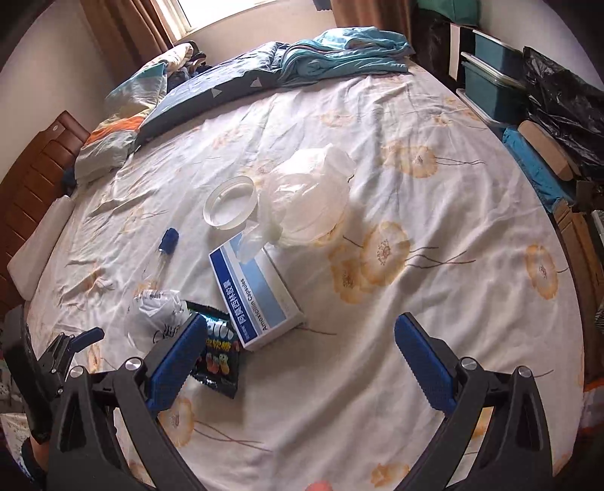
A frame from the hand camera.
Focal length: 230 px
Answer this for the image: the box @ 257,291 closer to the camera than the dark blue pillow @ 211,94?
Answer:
yes
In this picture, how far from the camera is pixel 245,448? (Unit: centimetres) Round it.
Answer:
17
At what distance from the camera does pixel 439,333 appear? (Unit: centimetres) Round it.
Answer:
18
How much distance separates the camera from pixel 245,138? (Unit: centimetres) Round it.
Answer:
45
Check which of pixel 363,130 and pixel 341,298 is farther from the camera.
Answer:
pixel 363,130
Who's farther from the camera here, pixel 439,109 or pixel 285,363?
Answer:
pixel 439,109
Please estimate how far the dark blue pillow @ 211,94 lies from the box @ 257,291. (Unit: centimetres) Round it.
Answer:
73
